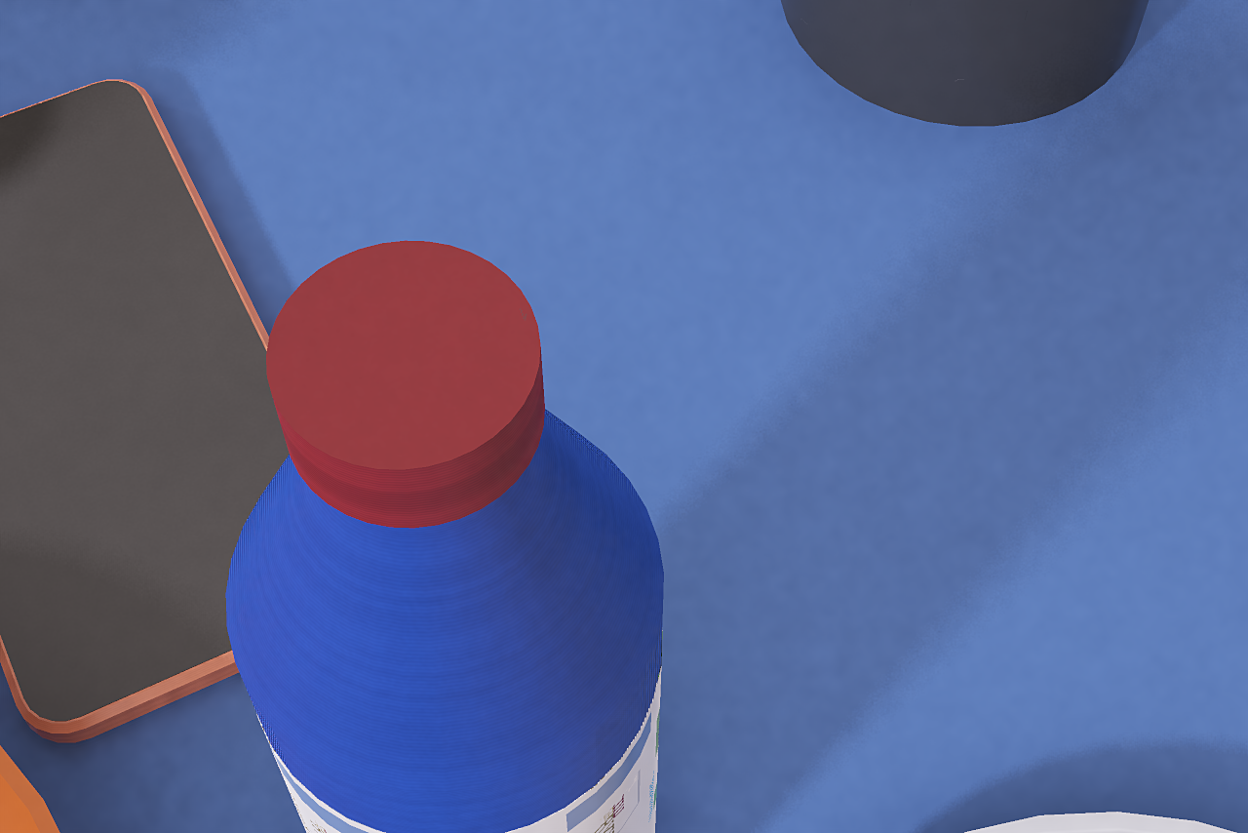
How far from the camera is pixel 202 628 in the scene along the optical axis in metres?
0.388

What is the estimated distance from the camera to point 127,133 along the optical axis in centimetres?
45.6

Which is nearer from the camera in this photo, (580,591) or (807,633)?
(580,591)

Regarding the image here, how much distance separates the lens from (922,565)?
40.4 centimetres

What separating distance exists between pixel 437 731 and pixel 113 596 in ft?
0.577

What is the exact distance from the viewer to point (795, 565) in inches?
15.93

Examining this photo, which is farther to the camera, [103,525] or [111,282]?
[111,282]

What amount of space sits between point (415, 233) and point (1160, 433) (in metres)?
0.176

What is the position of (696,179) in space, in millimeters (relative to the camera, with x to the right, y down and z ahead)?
(17, -57, 458)

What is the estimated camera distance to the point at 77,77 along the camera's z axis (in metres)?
0.475

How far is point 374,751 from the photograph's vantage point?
239 mm

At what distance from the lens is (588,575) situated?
0.237 m

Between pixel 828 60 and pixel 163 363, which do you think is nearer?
pixel 163 363

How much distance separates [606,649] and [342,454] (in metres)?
0.056

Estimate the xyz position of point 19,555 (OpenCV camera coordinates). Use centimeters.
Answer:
(-12.5, 2.9, 39.7)

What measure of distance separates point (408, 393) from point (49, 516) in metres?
0.220

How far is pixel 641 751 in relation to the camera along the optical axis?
10.79 inches
